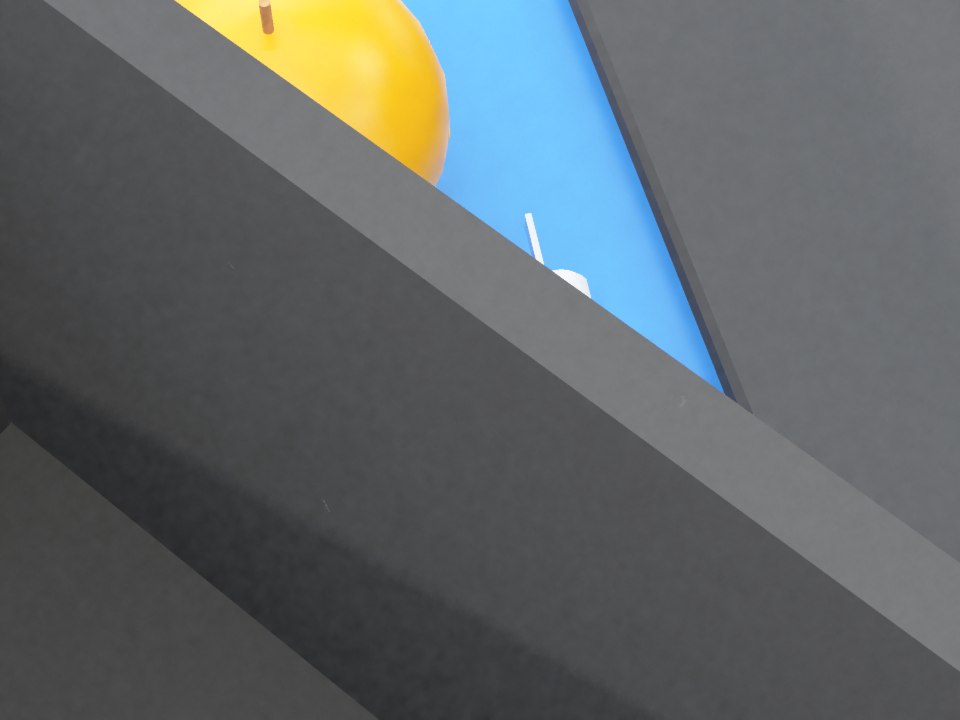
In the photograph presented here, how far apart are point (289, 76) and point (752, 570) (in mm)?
234

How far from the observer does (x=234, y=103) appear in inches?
14.26

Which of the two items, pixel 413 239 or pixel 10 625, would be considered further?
pixel 10 625

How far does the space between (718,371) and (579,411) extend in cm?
24.3

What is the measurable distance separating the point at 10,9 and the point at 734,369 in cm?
23.8

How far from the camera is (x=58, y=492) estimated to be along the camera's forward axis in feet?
1.88

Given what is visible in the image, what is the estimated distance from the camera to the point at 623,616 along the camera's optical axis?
0.39 meters

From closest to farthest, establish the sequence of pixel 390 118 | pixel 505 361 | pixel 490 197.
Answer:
pixel 505 361
pixel 390 118
pixel 490 197

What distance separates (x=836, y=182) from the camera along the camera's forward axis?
23.57 inches

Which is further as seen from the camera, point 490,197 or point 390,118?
point 490,197

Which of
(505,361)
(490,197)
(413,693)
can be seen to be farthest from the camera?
(490,197)

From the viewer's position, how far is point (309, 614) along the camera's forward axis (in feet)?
1.72

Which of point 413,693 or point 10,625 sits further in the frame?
point 10,625

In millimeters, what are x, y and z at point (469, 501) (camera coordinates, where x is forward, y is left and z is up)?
(403, 2, -23)

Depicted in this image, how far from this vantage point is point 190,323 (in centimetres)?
43.5

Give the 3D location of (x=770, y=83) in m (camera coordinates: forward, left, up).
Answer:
(0.612, -0.070, 0.067)

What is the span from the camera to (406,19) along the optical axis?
0.57 metres

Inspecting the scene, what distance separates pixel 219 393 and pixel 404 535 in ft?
0.14

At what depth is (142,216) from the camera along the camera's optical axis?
411 mm

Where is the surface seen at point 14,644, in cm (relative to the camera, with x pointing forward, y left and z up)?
(55.6, 10.2, -6.2)

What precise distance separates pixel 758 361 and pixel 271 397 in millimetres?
174

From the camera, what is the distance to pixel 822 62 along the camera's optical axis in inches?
24.19
